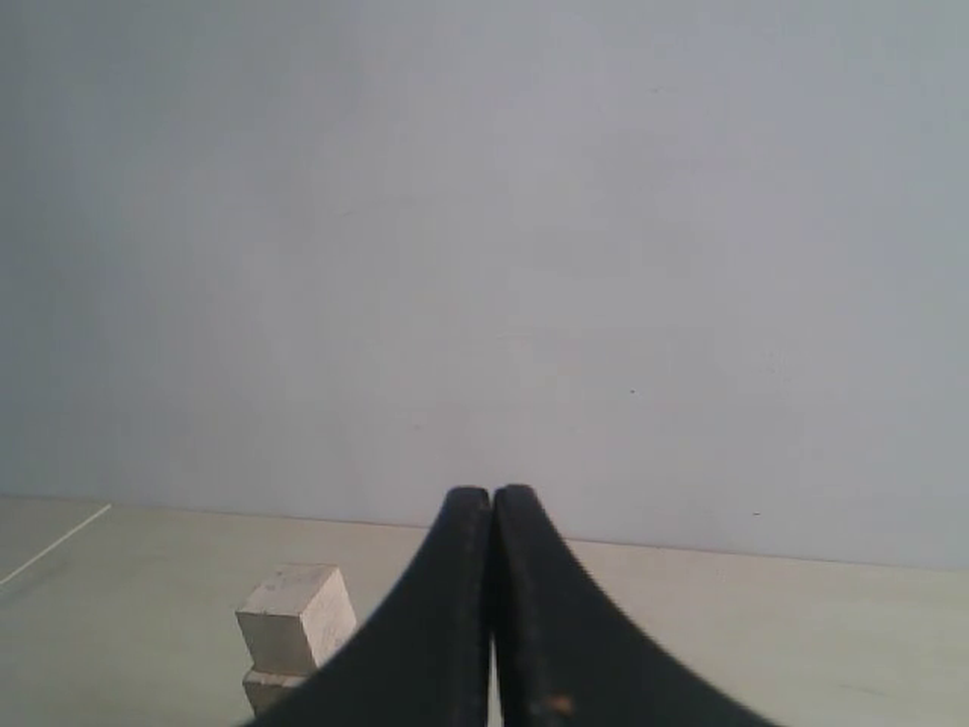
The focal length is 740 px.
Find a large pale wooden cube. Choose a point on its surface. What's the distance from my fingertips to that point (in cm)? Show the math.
Where the fingertips would meet: at (490, 544), depth ≈ 12.0 cm
Large pale wooden cube: at (297, 617), depth ≈ 36.2 cm
Ahead = object depth − fingertip depth = 36.2 − 12.0 = 24.2 cm
Right of the fingertips ≈ -9.0 cm
Down from the fingertips ≈ 10.2 cm
Distance = √(ahead² + right² + down²) = √(24.2² + (-9.0)² + 10.2²) = 27.8 cm
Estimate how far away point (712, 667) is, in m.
0.576
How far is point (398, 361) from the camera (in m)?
0.739
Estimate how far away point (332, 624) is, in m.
0.379
